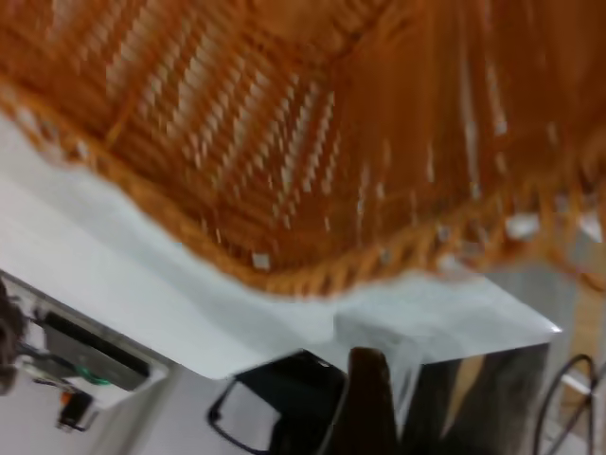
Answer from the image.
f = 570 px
Tell me the distance from the camera to the point at [175, 60]. Round it. 23 cm
The point at [350, 304] vs the point at [300, 257]: is the first one farther from the camera? yes
Need the farther of the point at [271, 208] and the point at [196, 318] from the camera. the point at [196, 318]
